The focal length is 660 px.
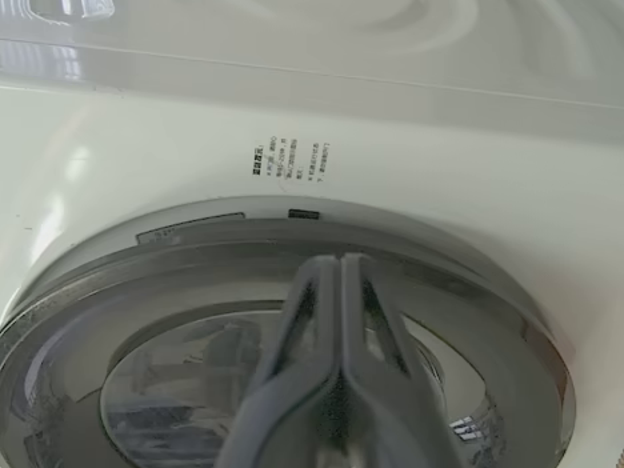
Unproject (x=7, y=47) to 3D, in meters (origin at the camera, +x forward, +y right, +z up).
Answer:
(0.416, -0.195, 0.119)

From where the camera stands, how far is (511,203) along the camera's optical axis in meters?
0.430

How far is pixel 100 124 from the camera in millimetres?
391

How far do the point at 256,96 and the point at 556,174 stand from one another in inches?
7.81

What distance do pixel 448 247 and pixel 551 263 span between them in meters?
0.080

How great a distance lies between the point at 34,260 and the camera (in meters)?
0.456

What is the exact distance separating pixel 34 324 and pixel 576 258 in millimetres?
375

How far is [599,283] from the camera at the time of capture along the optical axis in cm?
47.5

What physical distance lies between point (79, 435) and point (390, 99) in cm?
37.2

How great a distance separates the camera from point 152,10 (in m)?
0.492

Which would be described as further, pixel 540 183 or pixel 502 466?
pixel 502 466

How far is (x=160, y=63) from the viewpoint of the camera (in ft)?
1.420

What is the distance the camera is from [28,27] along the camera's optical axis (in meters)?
0.444

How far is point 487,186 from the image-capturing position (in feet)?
1.382

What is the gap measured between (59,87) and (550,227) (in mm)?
327

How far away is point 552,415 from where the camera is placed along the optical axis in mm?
508

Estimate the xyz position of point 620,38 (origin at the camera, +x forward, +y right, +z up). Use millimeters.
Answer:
(569, 271, 173)

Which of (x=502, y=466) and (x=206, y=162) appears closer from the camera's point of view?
(x=206, y=162)

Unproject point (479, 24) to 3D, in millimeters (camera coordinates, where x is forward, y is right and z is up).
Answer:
(547, 140, 176)

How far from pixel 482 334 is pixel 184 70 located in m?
0.273
